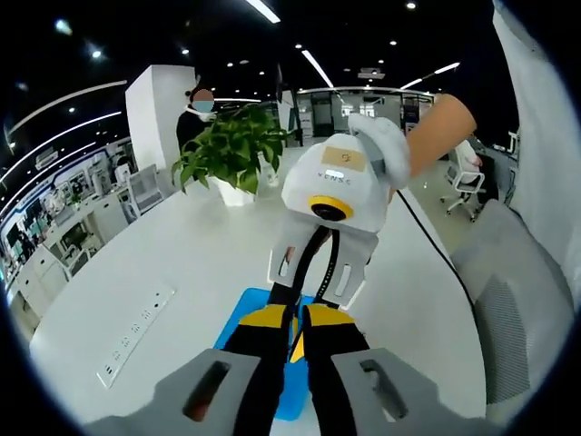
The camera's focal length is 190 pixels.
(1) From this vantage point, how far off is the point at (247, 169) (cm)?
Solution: 54.5
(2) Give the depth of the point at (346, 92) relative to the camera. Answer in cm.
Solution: 466.6
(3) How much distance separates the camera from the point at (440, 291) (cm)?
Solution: 24.8
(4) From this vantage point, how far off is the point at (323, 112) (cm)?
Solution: 512.1
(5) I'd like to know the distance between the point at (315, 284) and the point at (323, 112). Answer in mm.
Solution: 5908
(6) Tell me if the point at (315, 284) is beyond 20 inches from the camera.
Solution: no
